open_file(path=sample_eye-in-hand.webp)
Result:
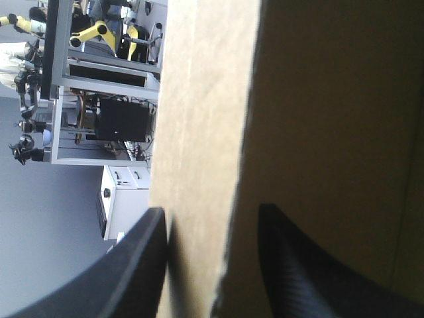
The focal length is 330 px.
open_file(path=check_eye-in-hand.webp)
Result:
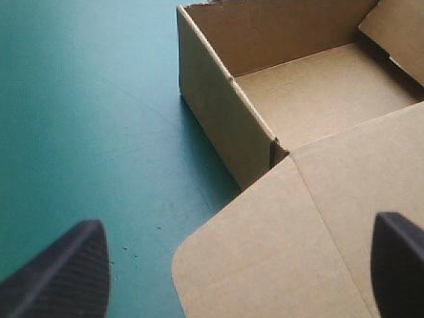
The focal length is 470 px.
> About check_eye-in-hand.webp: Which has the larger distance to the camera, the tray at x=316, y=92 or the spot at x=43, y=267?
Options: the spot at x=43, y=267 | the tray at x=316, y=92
the tray at x=316, y=92
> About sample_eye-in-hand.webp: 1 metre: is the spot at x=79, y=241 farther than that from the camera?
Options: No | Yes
Yes
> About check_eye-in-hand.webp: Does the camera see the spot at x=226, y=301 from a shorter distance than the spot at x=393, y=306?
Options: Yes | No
No
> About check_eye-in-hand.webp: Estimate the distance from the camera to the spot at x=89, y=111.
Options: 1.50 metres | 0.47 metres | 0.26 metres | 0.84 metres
0.47 metres
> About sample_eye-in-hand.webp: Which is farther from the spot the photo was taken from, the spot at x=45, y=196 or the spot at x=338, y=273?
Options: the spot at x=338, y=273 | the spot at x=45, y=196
the spot at x=45, y=196
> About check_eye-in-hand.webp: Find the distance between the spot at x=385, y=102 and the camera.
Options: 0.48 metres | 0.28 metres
0.48 metres
